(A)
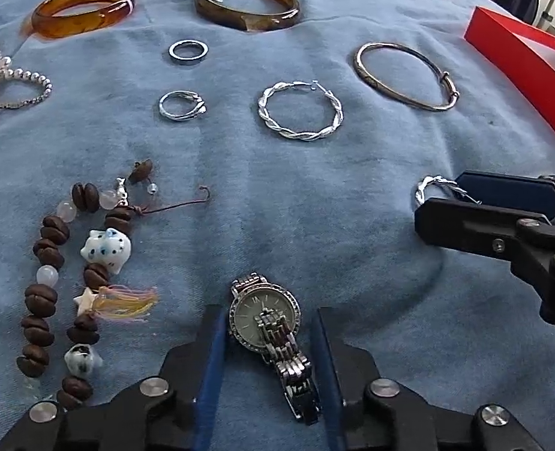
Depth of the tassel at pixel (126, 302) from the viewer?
around 0.105 m

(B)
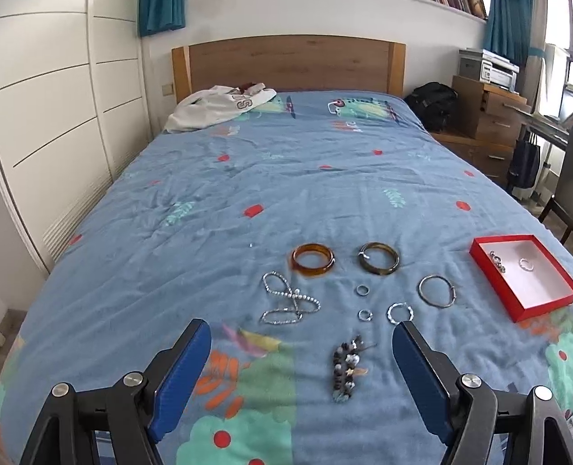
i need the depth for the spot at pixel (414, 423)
around 0.248 m

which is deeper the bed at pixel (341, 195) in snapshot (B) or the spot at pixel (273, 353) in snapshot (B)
the bed at pixel (341, 195) in snapshot (B)

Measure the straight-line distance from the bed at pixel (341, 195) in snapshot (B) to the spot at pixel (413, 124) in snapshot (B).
around 1.011 m

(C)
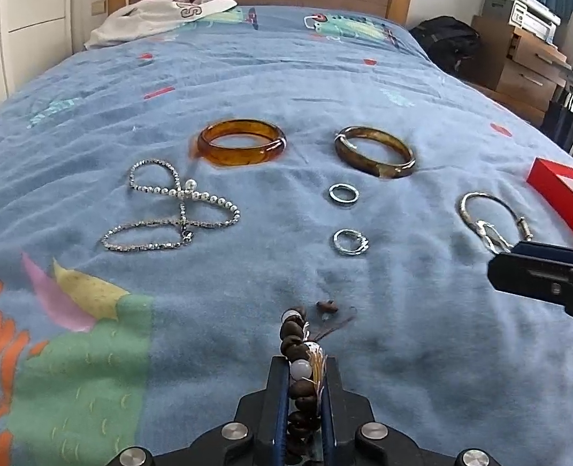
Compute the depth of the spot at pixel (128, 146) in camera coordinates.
around 0.268 m

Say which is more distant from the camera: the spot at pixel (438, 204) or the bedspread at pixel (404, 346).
the spot at pixel (438, 204)

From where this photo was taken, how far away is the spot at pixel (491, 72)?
around 1.403 m

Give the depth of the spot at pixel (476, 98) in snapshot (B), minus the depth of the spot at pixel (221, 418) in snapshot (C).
1.285 m

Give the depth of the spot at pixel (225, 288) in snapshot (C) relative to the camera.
around 0.164 m

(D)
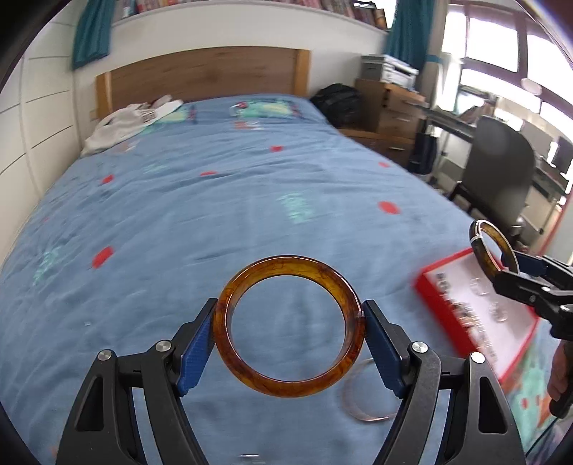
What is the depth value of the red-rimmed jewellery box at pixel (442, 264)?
around 0.285 m

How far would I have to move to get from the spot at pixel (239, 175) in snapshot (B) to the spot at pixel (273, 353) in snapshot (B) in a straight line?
around 0.549 m

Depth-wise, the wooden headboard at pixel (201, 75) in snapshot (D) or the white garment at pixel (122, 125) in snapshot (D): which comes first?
the white garment

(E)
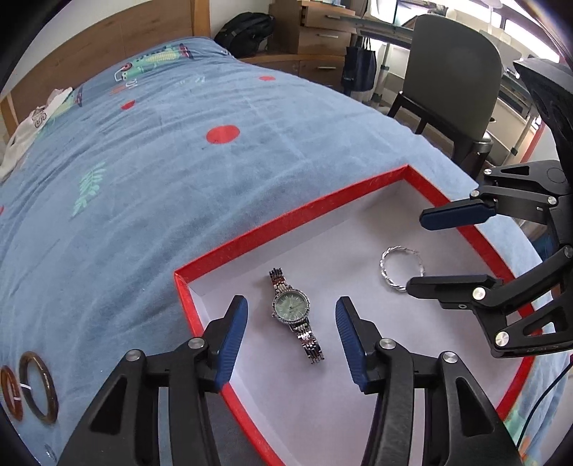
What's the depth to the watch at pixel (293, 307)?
around 0.133 m

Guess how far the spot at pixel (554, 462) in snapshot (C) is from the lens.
around 0.092 m

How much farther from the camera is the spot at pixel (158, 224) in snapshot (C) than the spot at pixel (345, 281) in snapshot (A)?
0.071 m

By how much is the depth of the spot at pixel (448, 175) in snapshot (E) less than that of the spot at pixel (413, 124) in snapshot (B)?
1.101 m

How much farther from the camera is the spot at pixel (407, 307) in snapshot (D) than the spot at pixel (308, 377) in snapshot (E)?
0.134 m

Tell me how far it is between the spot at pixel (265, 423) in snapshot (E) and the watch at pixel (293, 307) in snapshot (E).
around 0.077 m

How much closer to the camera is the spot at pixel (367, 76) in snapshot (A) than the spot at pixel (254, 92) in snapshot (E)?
0.148 m

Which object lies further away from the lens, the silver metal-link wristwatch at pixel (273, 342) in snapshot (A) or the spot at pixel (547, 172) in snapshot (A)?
the spot at pixel (547, 172) in snapshot (A)

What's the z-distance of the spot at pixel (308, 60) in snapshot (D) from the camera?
around 1.179 m

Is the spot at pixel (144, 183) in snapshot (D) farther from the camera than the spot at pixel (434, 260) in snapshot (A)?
yes

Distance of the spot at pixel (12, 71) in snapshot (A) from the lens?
around 0.148 m

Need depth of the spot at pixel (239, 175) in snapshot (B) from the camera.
around 0.773 m

